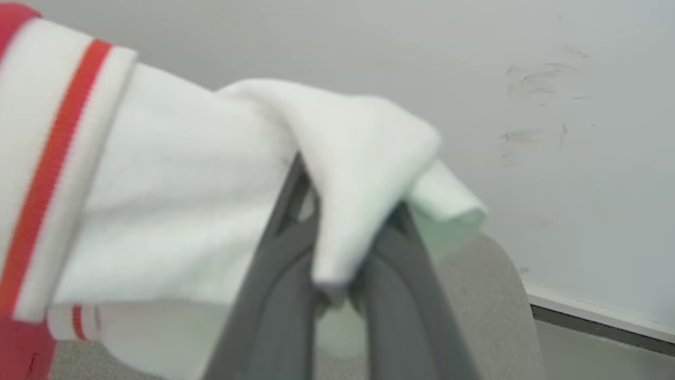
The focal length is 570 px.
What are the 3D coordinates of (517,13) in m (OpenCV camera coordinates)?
(0.206, -0.202, 0.620)

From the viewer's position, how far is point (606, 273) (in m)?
0.907

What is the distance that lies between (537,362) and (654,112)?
357mm

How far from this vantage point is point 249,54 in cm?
68.8

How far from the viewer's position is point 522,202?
817mm

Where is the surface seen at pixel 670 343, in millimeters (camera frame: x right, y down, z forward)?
(576, 264, 999)

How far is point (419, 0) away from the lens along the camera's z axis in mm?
620

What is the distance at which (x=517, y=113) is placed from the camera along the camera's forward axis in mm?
714

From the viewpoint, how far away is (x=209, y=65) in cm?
70.5

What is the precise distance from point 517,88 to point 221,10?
1.231 ft

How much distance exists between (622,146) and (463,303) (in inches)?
13.64

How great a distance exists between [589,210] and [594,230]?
0.044m

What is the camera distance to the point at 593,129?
2.365 feet

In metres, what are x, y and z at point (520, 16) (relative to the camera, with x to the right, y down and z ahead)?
(0.209, -0.198, 0.622)

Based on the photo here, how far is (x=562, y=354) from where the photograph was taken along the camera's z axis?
3.179 feet

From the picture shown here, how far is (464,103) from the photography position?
0.711 meters
